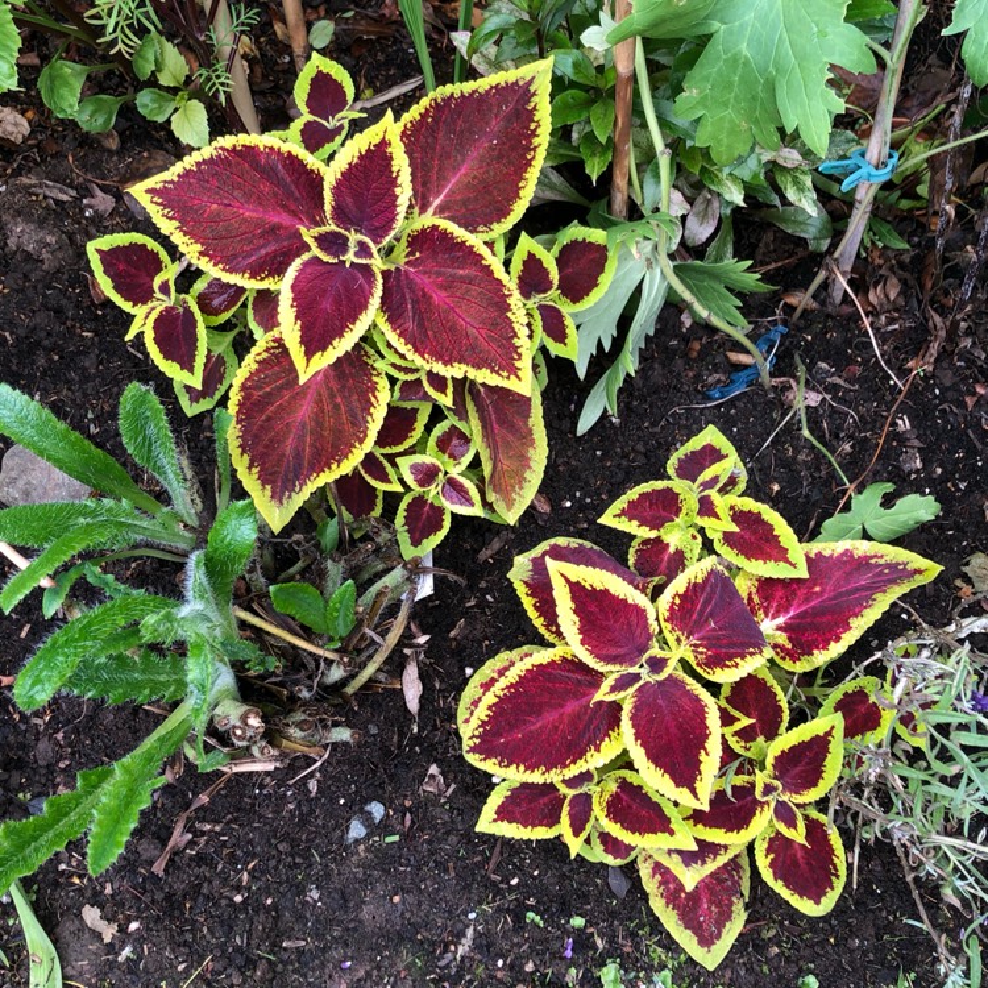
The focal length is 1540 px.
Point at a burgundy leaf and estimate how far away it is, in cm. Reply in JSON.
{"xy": [301, 423], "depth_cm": 74.0}
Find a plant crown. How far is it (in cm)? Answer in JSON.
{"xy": [684, 696], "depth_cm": 74.4}
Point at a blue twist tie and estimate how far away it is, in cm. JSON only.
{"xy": [859, 169], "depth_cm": 82.4}
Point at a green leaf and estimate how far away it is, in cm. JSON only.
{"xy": [132, 791], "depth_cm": 70.9}
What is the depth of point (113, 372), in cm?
89.2
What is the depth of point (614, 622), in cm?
75.4
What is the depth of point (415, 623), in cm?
86.2
